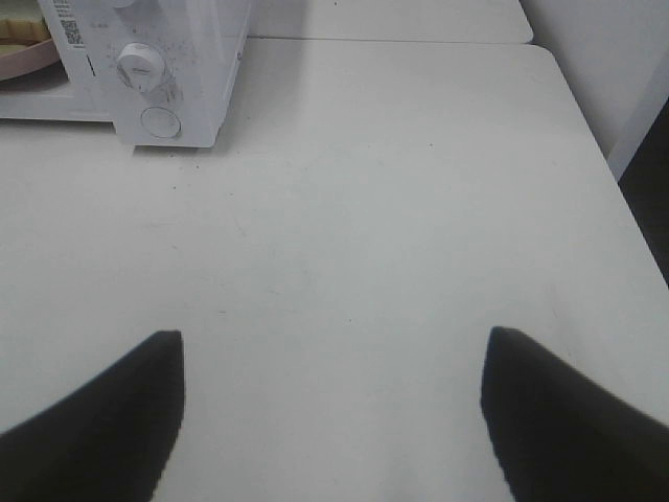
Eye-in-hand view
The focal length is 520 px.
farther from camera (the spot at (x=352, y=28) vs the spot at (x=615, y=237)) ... spot at (x=352, y=28)
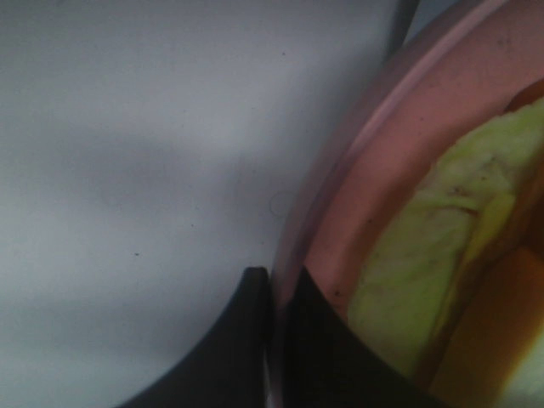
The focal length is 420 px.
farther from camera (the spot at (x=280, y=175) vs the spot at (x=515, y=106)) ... spot at (x=280, y=175)
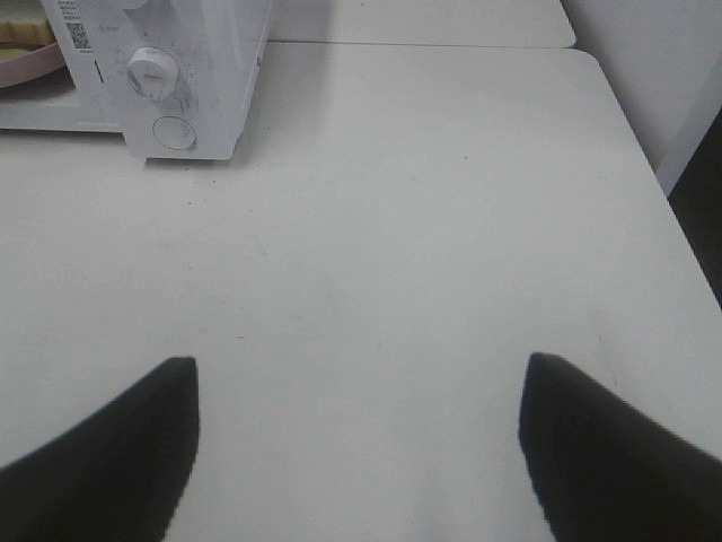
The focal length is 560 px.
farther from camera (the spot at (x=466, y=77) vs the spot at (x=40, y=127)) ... spot at (x=466, y=77)
